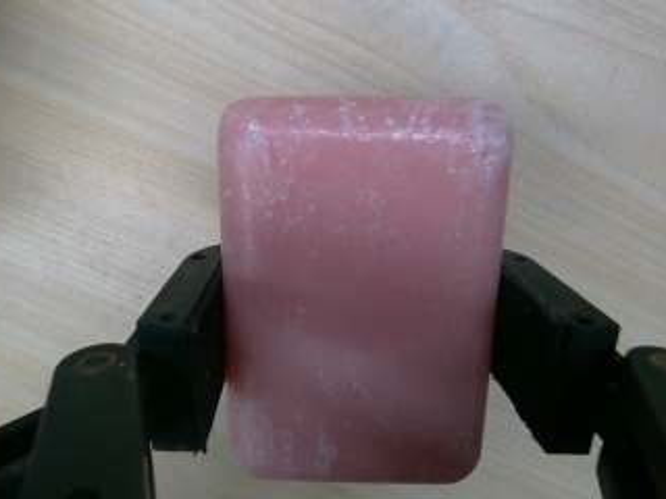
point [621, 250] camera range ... 6 inches
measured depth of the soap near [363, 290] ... 3 inches
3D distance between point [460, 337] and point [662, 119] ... 4 inches
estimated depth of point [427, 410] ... 3 inches
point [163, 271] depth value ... 6 inches
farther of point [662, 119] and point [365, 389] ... point [662, 119]
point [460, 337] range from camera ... 3 inches
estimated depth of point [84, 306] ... 6 inches
